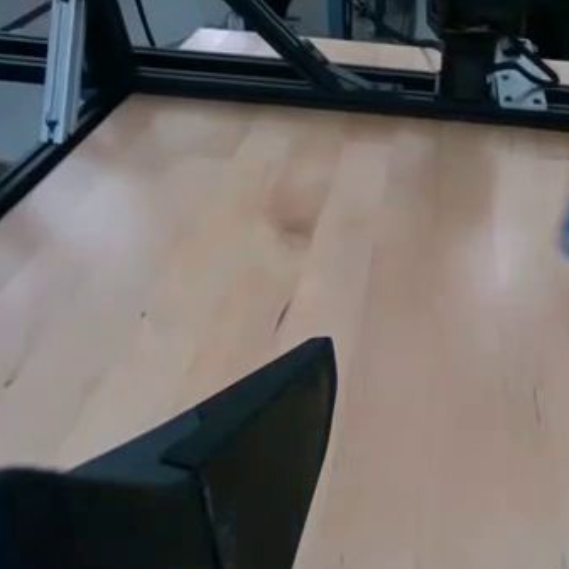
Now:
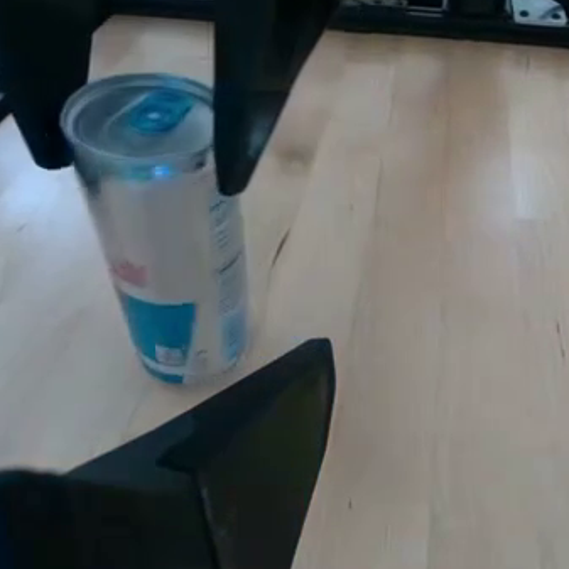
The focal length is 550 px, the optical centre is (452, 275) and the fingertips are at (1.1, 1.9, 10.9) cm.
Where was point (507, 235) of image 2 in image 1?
[489, 306]
